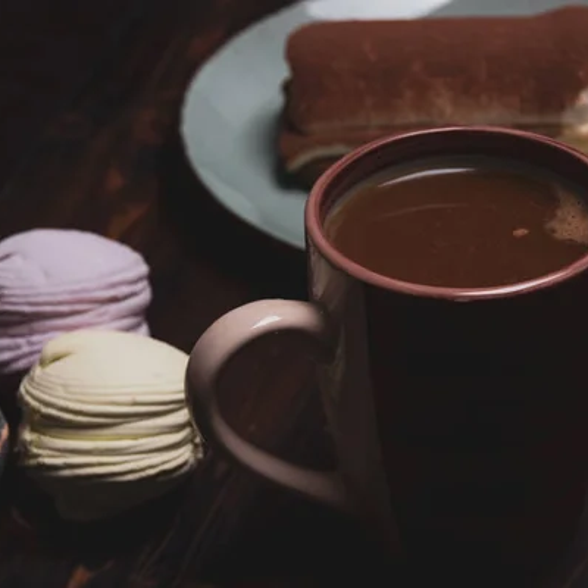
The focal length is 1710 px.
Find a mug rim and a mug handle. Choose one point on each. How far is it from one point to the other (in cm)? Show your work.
Mug rim: pixel (452, 291), depth ≈ 43.0 cm
Mug handle: pixel (213, 369), depth ≈ 45.8 cm
Gap in the image plane ≈ 6.4 cm
Depth gap = 45.8 − 43.0 = 2.8 cm
Straight-line distance = √(gap in the image plane² + depth gap²) = √(6.4² + 2.8²) = 7.0 cm
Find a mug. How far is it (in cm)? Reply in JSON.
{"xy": [446, 374], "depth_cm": 44.3}
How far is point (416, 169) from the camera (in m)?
0.488
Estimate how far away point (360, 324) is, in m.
0.448
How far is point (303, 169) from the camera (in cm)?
66.8
